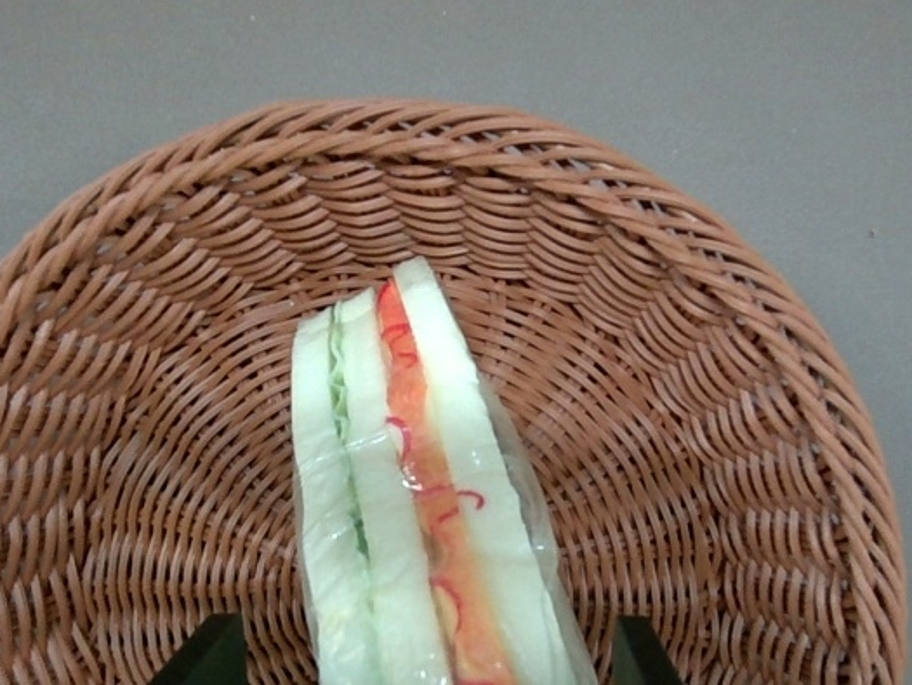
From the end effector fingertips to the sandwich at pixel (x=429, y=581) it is 3.5cm.
